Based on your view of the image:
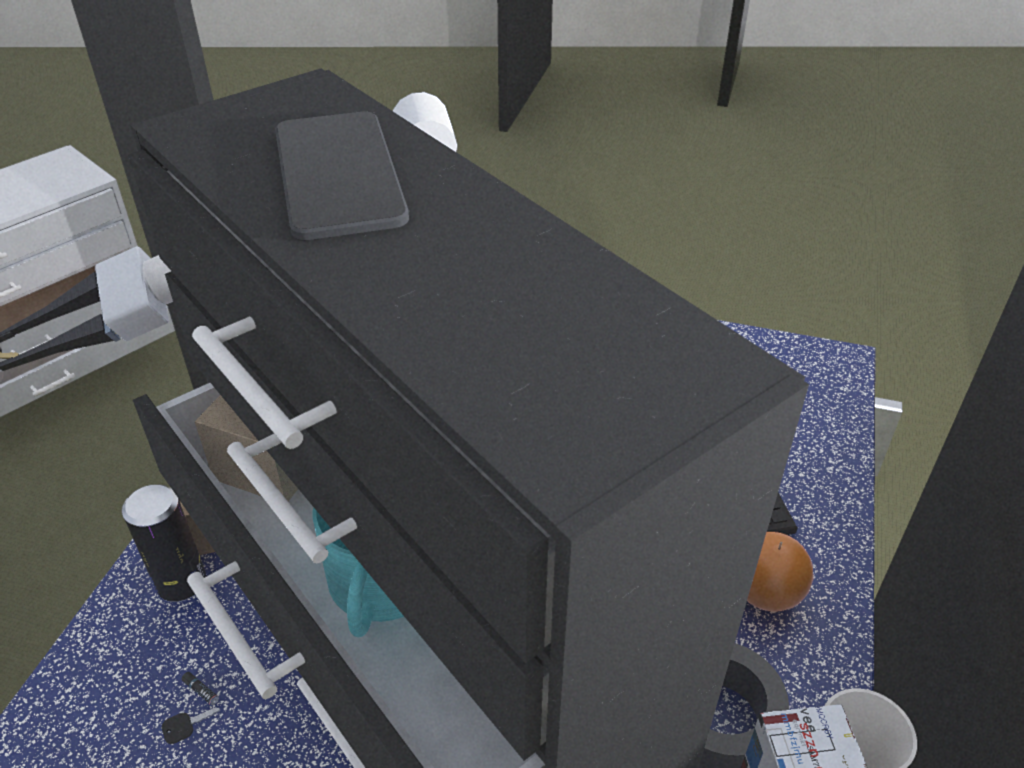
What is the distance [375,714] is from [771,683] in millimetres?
446

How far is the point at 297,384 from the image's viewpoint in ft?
1.846

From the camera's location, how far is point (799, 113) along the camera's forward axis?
3.694 metres

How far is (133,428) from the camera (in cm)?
238.0

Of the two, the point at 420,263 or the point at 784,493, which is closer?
the point at 420,263

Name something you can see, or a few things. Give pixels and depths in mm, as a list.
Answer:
- can (163, 540): 912 mm
- phone (338, 176): 590 mm

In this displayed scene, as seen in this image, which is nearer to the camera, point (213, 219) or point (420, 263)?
point (420, 263)

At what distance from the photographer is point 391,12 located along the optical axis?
4090 mm

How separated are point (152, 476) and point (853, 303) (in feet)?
6.623

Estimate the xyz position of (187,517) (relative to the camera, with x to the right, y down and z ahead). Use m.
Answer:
(-0.344, 0.142, 0.983)

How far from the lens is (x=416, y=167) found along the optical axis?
2.019 ft

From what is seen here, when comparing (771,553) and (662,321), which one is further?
(771,553)

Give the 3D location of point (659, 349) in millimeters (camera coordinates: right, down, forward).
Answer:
(76, -18, 476)

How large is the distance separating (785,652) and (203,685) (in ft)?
1.894

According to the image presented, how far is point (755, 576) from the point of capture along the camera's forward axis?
93.2cm

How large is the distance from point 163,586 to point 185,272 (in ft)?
1.409

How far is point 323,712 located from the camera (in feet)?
2.697

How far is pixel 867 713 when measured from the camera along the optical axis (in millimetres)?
812
